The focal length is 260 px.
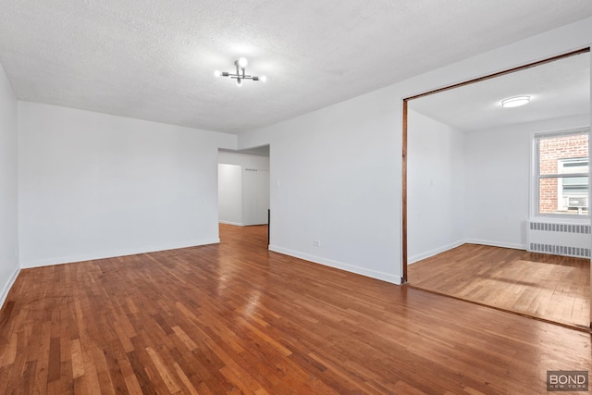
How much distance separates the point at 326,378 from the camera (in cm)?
172

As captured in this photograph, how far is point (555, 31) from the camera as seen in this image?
2395 millimetres

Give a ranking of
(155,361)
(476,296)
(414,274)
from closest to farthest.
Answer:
(155,361) < (476,296) < (414,274)

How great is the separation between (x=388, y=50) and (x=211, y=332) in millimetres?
3222

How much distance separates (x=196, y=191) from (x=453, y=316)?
548cm

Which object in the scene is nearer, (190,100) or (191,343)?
(191,343)

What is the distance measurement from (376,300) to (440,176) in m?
3.56

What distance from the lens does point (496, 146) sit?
19.7 ft

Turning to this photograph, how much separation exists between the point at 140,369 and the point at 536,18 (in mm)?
4159

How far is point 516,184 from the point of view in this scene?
5.75 metres

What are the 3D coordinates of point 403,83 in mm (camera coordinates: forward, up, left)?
(3488, 1503, -1424)

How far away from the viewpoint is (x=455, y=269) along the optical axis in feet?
13.8

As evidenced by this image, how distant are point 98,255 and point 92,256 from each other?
0.31 feet

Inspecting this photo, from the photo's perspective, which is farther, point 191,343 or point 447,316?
point 447,316

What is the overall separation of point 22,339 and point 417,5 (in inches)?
166

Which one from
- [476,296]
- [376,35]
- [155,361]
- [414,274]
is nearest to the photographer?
[155,361]

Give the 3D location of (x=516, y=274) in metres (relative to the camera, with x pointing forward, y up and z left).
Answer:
(3.94, -1.15, -3.29)

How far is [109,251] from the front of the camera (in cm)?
505

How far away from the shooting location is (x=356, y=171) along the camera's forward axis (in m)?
4.09

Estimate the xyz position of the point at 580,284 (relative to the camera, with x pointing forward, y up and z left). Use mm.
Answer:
(3473, -1144, -3741)

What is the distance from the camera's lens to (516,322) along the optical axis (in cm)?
248

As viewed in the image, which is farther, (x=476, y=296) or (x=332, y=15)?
(x=476, y=296)

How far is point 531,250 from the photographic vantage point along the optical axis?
17.9ft
